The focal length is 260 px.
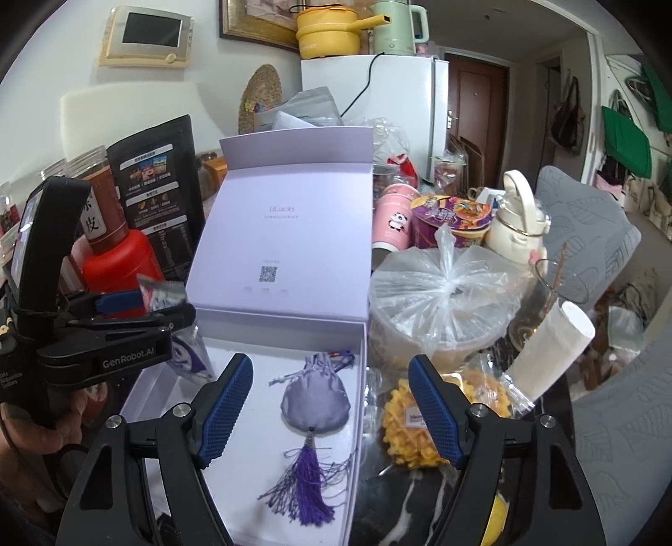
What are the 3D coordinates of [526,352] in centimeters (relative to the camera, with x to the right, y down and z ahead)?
(19.9, 6.7, 20.1)

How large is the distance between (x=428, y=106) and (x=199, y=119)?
2.234 feet

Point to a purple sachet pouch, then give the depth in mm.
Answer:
[315, 403], 215 mm

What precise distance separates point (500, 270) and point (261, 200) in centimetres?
29.3

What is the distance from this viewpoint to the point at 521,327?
277 millimetres

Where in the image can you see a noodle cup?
(450, 219)

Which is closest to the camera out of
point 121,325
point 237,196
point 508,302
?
point 121,325

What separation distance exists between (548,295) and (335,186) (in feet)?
0.972

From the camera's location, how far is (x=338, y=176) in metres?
0.323

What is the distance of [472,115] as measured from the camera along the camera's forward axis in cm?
250.2

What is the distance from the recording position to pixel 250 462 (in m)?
0.192

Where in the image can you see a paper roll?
(550, 353)

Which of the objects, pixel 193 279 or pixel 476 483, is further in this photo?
pixel 193 279

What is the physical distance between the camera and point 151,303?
176 mm

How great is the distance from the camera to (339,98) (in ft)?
2.326

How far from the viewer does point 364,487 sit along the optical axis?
0.176 metres

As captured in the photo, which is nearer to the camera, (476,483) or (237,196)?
(476,483)

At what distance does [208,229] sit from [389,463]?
1.137 ft

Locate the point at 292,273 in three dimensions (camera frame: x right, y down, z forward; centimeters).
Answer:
(-4.2, -1.4, 27.9)

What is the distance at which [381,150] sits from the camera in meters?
0.557

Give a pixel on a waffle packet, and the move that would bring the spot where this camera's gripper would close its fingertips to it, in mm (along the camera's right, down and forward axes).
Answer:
(403, 424), offset (61, 80, 60)

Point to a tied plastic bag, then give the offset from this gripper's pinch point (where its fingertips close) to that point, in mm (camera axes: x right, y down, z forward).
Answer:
[445,294], offset (103, -29, 89)

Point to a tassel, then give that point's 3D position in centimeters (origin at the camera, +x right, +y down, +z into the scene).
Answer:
[311, 496], at (-1.6, 17.4, 16.3)
